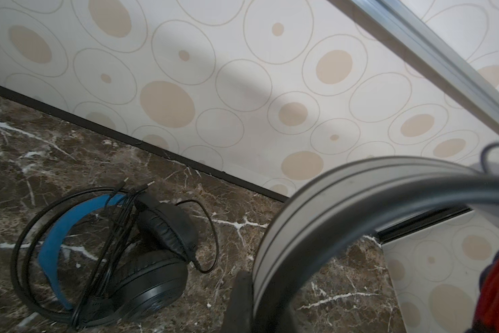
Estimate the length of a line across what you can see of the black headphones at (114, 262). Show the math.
Actual size: about 20.9 cm
Edge pixels: (101, 187), (125, 319)
Apparent size = sqrt((125 - 101)^2 + (319 - 187)^2) = 134 px
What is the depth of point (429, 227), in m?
0.670
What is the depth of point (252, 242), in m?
0.488
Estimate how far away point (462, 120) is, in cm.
43.6
